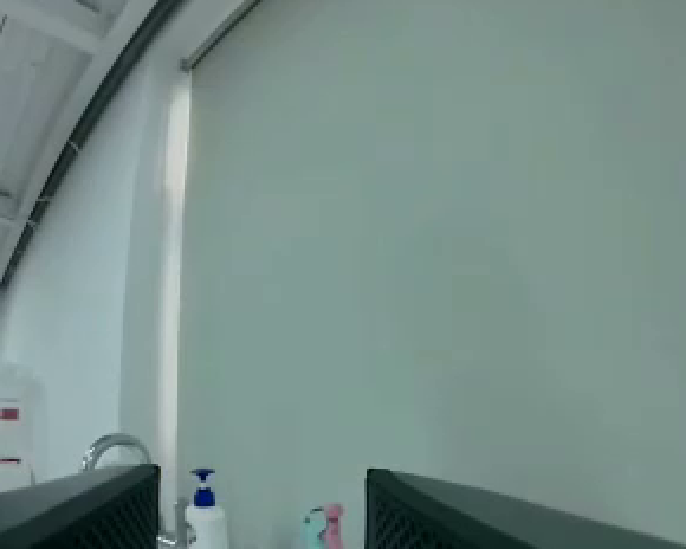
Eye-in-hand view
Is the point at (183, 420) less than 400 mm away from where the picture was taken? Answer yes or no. no
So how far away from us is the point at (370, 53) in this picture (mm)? 808 mm
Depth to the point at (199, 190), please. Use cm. 108.1 cm
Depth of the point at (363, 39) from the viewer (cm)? 83.8 cm
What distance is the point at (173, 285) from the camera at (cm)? 100.5 cm
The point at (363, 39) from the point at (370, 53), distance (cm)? 7.0 cm
